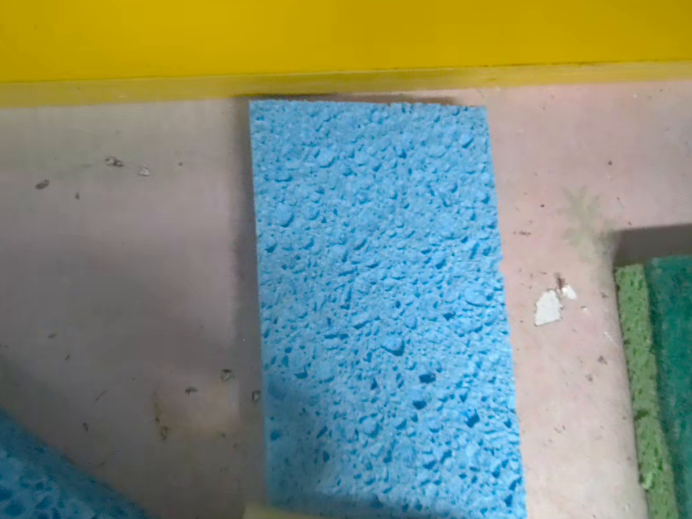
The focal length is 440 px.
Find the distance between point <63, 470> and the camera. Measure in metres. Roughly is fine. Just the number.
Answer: 0.12
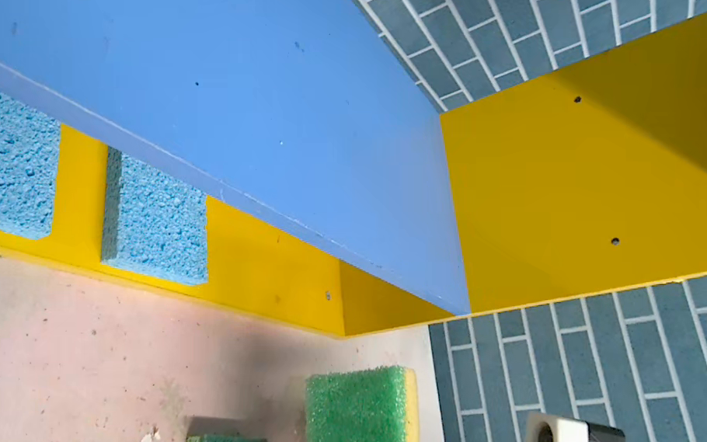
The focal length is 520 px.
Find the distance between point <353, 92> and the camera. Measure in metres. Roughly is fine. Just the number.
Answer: 0.37
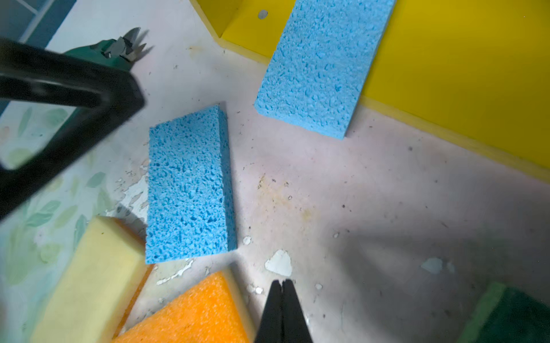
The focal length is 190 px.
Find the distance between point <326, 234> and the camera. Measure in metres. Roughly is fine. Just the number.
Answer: 0.14
